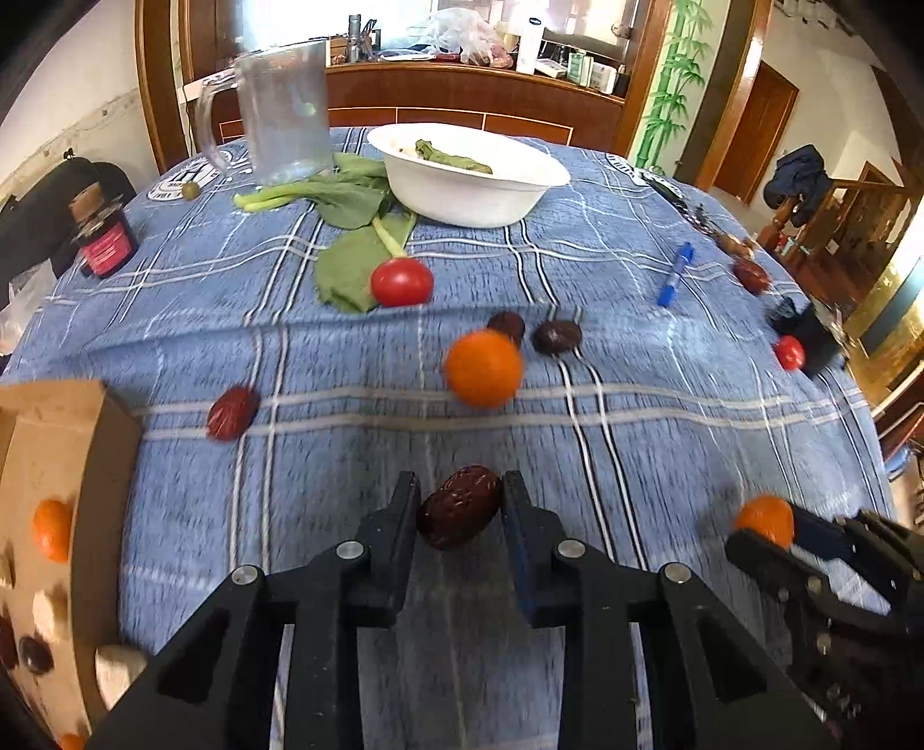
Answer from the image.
- What is the true length of the dark red date, not its size in pixels in cm? Just the number.
= 3.3
- what depth is the white bowl at
(Unit: cm) Just the number.
= 20.4
- how far between the blue plaid tablecloth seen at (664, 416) and the dark red date seen at (459, 506)
(Unit: cm) Just the number.
= 12.7
